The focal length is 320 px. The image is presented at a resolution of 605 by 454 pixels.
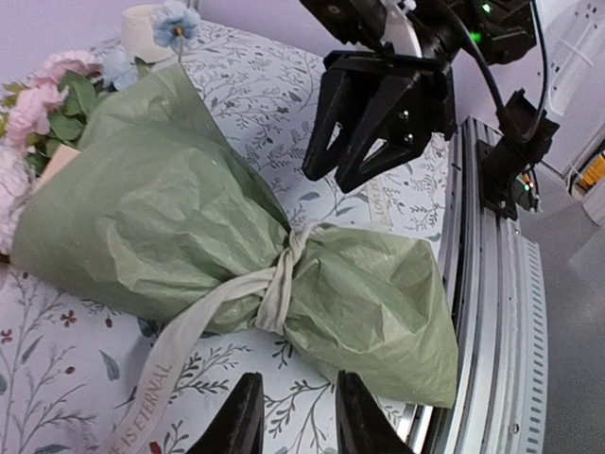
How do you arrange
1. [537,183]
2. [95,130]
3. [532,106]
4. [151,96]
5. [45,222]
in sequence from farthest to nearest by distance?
[537,183] > [532,106] > [151,96] > [95,130] > [45,222]

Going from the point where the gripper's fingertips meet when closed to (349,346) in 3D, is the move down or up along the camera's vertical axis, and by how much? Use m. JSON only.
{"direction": "down", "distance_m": 0.023}

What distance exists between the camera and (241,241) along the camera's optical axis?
0.200 metres

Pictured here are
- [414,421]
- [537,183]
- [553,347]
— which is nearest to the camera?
[414,421]

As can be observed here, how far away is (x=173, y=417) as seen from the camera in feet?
0.594

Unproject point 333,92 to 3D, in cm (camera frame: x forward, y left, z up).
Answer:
(20.6, -2.3, 8.9)

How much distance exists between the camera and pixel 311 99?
0.479 m

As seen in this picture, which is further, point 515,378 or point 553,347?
point 553,347

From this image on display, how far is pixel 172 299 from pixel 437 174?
386 millimetres

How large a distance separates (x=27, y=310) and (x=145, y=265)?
5.38 inches

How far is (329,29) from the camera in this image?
0.172 meters

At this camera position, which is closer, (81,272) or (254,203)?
(81,272)

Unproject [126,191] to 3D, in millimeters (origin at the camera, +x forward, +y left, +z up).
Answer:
(180, 107, 19)

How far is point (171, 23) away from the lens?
29.8 centimetres

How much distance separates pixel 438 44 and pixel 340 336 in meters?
0.231

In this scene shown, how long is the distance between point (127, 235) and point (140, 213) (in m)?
0.016

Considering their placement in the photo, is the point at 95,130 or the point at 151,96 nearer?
the point at 95,130

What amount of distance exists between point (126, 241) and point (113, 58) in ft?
0.689

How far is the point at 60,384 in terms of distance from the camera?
16.8 cm

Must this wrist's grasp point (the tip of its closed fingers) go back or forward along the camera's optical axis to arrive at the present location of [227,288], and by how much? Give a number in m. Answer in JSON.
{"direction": "forward", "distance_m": 0.091}

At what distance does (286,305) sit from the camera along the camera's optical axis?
200 mm

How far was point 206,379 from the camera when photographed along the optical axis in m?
0.204

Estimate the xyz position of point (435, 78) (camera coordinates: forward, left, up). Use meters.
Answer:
(0.181, -0.088, 0.094)

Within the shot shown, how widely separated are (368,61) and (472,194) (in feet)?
1.023

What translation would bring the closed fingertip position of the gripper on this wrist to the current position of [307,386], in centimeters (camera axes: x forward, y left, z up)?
(12.4, -0.6, -6.9)

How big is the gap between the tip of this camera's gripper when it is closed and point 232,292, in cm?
10.2

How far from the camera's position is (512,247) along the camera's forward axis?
372 millimetres
